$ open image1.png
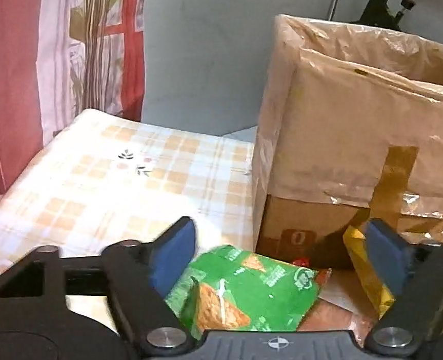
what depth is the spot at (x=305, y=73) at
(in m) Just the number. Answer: 0.278
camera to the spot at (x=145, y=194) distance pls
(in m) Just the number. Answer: 0.470
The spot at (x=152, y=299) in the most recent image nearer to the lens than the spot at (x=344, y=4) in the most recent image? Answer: Yes
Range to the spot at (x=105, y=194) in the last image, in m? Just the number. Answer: 0.462
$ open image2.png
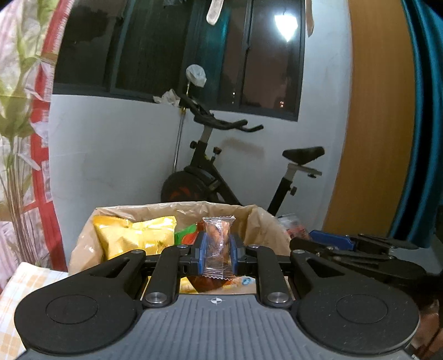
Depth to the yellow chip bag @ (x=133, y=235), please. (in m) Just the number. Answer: 0.231
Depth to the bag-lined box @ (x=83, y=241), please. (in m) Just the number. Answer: 0.203
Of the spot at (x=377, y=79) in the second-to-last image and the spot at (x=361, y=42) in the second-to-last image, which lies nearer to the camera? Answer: spot at (x=377, y=79) in the second-to-last image
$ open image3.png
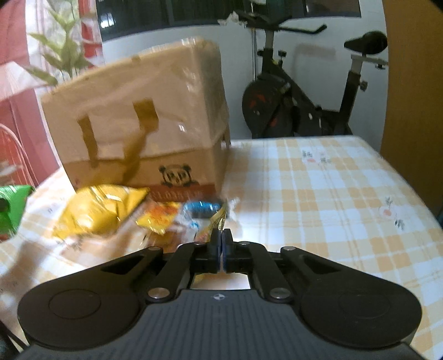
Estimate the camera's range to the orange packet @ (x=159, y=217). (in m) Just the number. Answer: 0.256
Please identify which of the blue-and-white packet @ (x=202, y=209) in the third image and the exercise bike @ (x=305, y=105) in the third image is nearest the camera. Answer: blue-and-white packet
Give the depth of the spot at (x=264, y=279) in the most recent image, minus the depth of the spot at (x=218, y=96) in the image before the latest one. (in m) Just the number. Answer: -1.599
